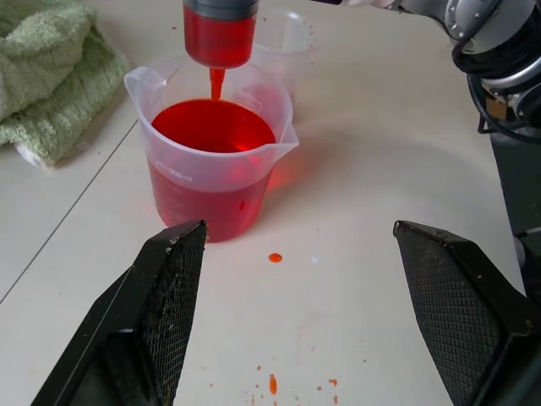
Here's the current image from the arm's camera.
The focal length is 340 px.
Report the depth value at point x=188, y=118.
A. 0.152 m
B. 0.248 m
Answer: B.
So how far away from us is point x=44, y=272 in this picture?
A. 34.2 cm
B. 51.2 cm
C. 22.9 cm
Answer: C.
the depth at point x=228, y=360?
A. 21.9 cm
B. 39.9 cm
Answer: A.
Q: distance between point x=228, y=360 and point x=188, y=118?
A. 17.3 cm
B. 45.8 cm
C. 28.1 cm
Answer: A.
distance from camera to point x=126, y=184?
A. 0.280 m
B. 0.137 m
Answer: A.
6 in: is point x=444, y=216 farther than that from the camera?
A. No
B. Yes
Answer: B.
